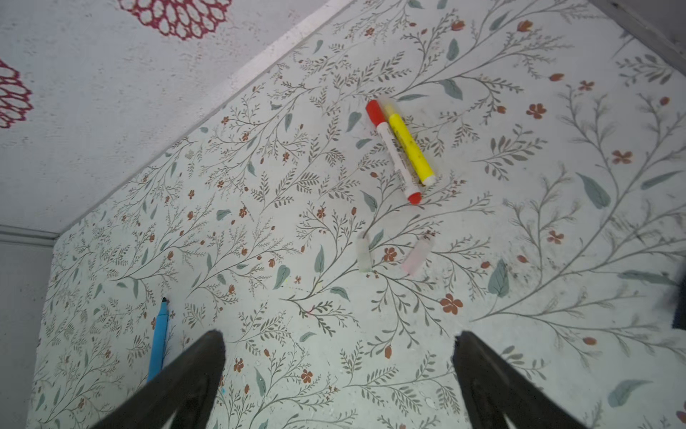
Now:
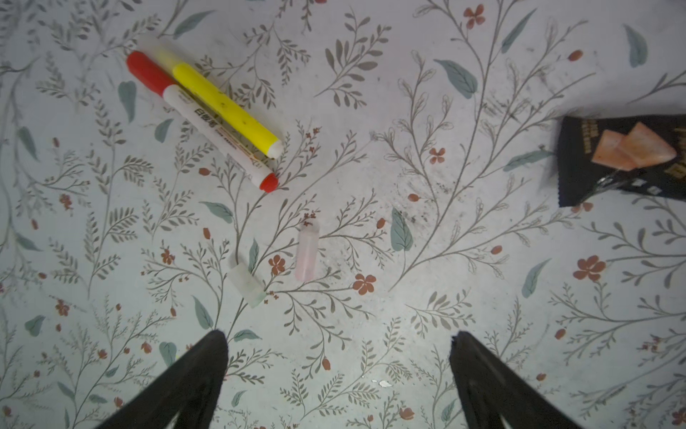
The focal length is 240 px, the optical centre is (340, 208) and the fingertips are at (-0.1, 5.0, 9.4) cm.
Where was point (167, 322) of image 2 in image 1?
[295, 253]
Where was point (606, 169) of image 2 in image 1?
out of view
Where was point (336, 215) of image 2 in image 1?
[451, 242]
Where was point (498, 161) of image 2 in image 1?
[614, 266]
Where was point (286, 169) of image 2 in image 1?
[429, 196]
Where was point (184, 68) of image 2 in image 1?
[396, 117]
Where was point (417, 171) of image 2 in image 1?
[533, 241]
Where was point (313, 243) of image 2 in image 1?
[425, 253]
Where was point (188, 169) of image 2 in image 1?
[364, 169]
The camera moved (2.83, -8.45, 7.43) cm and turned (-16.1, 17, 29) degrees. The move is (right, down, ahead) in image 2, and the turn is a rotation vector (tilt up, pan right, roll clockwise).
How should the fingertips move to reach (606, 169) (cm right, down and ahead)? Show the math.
In image 1: out of view, so can't triangulate
Depth ≈ 13.9 cm
Right of the camera ≈ 15.5 cm
Down from the camera ≈ -2.1 cm
From the fingertips = (right, down, depth) - fingertips = (15.5, -2.1, 13.9) - (-0.1, 5.0, 9.4) = (15.6, -7.1, 4.5) cm
Between the fingers? no
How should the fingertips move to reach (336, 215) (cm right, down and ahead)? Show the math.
In image 1: (451, 242)
Lens distortion: small
Without the rotation = (451, 242) rotated by (16.1, -17, -29) degrees = (363, 139)
Disparity in y = 139 - 215 = -76 px
Pixels from centre = 139 - 208 = -69 px
Depth = (focal length · move down - pixels from centre · move ahead) / disparity = (240 · (-8.45) - (-69) · 7.43) / (-76) = (-2028 - (-512.67)) / (-76) = -1515.33 / (-76) = 19.9 cm
Right of the camera = (x - centre x) · depth / focal length = (336 - 340) · 19.9 / 240 = -0.3 cm
Down from the camera = (y - centre y) · depth / focal length = (215 - 208) · 19.9 / 240 = 0.6 cm
From the fingertips = (right, down, depth) - fingertips = (-0.3, 0.6, 19.9) - (-0.1, 5.0, 9.4) = (-0.2, -4.4, 10.5) cm
Between the fingers? no
